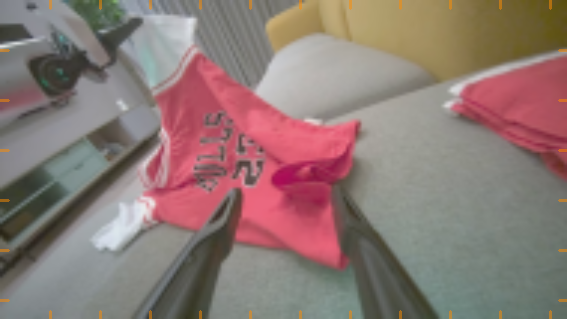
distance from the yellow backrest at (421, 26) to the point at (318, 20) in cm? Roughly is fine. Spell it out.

Two hundred sixteen centimetres

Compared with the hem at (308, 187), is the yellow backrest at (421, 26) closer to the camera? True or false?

False

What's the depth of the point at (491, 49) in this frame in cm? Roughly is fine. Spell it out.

Thirty-nine centimetres

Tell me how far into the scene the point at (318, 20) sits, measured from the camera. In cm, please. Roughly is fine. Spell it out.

Two hundred twenty-six centimetres

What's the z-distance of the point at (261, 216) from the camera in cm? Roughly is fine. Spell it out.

Twenty centimetres

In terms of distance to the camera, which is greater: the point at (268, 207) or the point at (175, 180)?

The point at (175, 180)

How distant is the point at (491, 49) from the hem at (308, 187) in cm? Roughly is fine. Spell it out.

Forty-nine centimetres

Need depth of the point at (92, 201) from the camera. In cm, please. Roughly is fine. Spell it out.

One hundred ninety-one centimetres

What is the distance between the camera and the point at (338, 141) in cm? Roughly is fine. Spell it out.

Twenty-five centimetres

